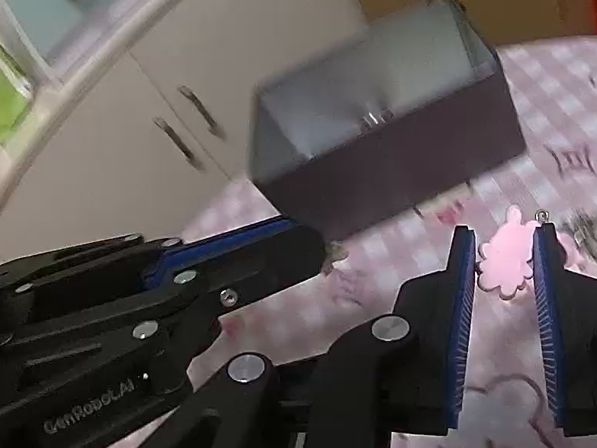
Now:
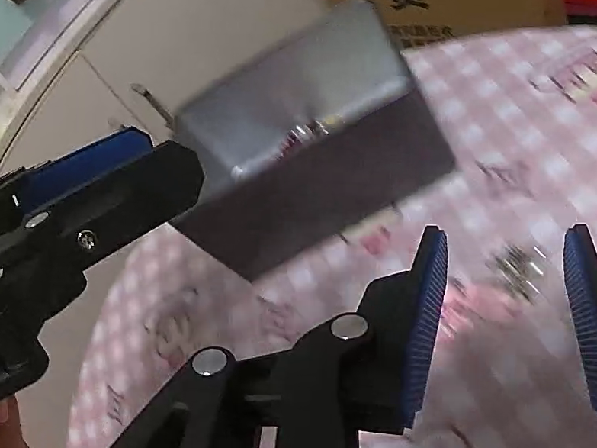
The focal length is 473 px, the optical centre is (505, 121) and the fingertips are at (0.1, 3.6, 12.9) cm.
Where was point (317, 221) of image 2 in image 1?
[390, 197]
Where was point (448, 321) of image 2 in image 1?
[520, 280]
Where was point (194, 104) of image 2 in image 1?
[271, 88]
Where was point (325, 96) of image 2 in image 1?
[397, 87]
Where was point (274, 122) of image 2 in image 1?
[347, 109]
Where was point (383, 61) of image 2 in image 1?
[454, 58]
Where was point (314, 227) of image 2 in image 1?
[387, 202]
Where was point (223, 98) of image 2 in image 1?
[298, 85]
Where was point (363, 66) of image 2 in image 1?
[436, 62]
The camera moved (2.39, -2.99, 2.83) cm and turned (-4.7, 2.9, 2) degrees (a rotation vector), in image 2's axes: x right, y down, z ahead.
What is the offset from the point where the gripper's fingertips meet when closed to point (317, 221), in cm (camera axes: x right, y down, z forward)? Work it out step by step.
Same point in image 1: (390, 197)
Lens distortion: too large to triangulate
Depth ≈ 22.2 cm
Right of the camera ≈ -9.5 cm
Down from the camera ≈ 5.0 cm
Offset = (right, down, depth) − fingertips = (-9.5, 5.0, 22.2) − (0.1, 3.6, 12.9) = (-9.6, 1.4, 9.3) cm
Would the fingertips close on that exact spot? no
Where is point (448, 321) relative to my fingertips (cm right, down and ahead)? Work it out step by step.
Same point in image 1: (520, 280)
Lens distortion: too large to triangulate
Depth ≈ 19.5 cm
Right of the camera ≈ -2.5 cm
Down from the camera ≈ 8.8 cm
Offset = (right, down, depth) − fingertips = (-2.5, 8.8, 19.5) − (0.1, 3.6, 12.9) = (-2.6, 5.2, 6.6) cm
Would the fingertips close on that exact spot? no
